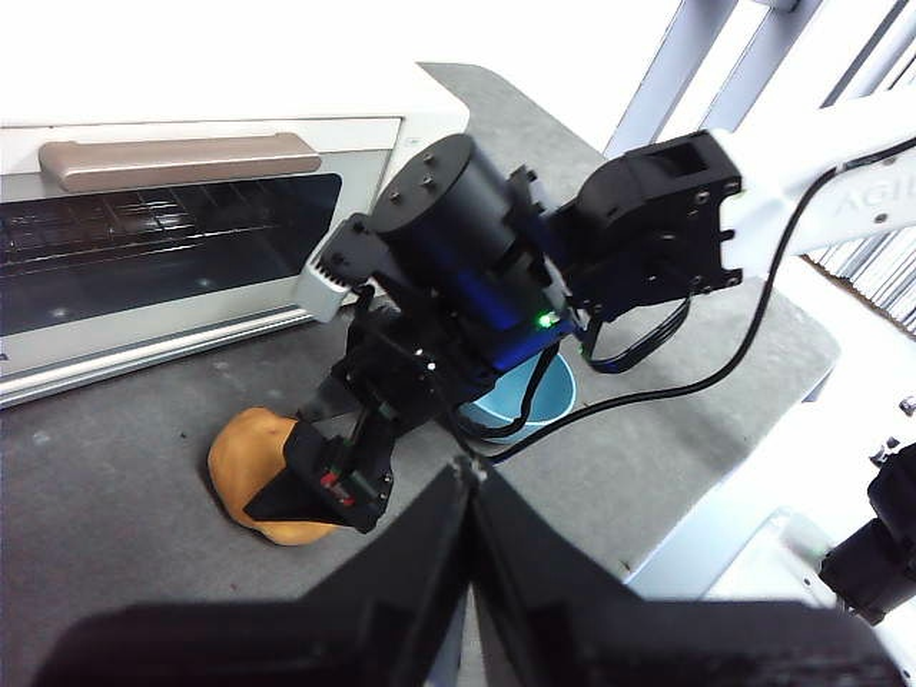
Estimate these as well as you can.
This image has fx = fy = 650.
Aligning the claw with the beige handle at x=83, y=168 in the end effector's frame takes 17.0 cm to the left and 4.3 cm up.
The lateral move that lines the hand up with the blue bowl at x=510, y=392 is 3.5 cm to the right.
